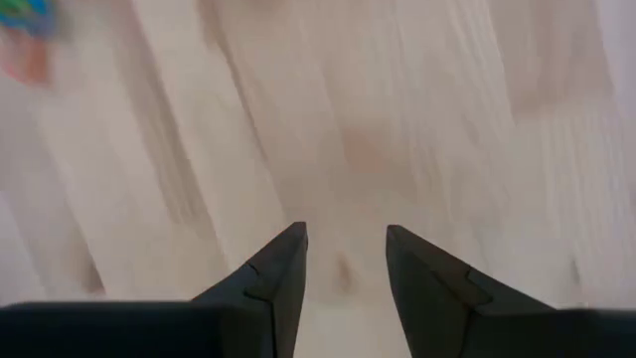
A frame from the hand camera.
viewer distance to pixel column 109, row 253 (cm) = 21.7
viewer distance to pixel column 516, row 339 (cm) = 4.9
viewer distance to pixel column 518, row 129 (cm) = 17.4
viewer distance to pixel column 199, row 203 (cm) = 20.3
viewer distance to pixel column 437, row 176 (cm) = 18.3
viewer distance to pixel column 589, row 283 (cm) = 18.1
